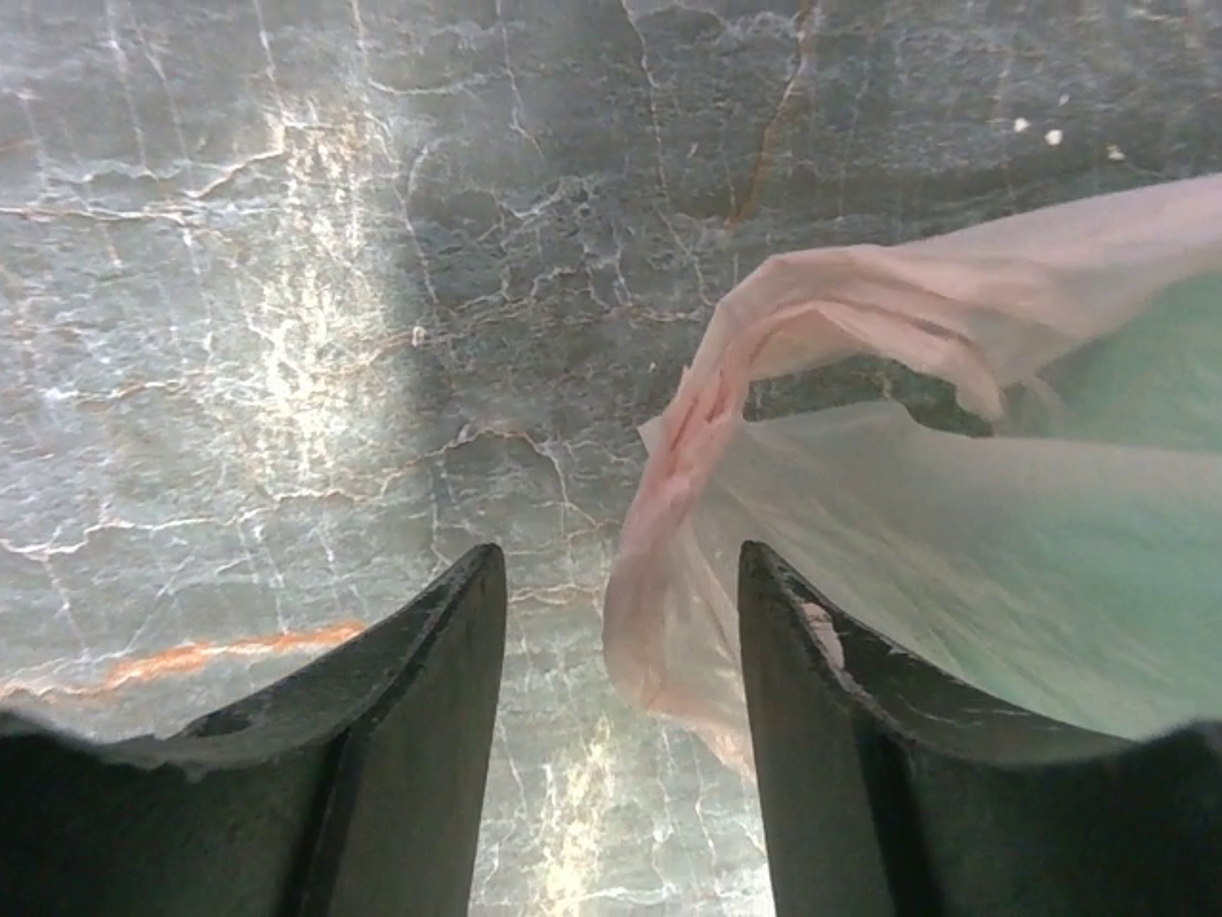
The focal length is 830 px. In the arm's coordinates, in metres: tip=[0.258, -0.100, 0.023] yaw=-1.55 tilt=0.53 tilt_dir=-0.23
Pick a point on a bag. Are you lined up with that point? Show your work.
Bag: pixel (1165, 295)
Where the gripper would land: (605, 518)
Offset right in the picture ≈ 0.115 m
Offset up in the picture ≈ 0.042 m
Picture right, in the arm's axes = (cos(yaw), sin(yaw)) = (cos(-1.55), sin(-1.55)) = (0.021, -1.000)
Picture up, in the arm's axes = (-sin(yaw), cos(yaw)) = (1.000, 0.021)
Move = offset right · picture right + offset up · picture up = 0.115 · (0.021, -1.000) + 0.042 · (1.000, 0.021) = (0.044, -0.114) m
Target = tip + move = (0.258, -0.100) + (0.044, -0.114) = (0.302, -0.214) m
Distance to move = √(0.044² + (-0.114)²) = 0.122 m
Lined up (within 0.02 m)? 0.122 ≥ 0.02, so no
